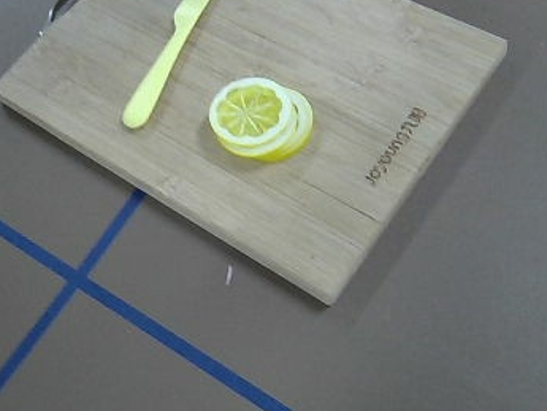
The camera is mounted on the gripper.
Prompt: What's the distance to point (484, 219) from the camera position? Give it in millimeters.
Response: ~513mm.

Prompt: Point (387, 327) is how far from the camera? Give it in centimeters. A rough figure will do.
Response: ~48cm.

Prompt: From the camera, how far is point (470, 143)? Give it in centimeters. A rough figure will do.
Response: ~54cm.

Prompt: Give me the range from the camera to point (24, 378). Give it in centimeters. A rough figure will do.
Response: ~49cm.

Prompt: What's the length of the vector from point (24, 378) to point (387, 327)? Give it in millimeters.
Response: ~249mm.

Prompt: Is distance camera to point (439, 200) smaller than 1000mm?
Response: Yes.

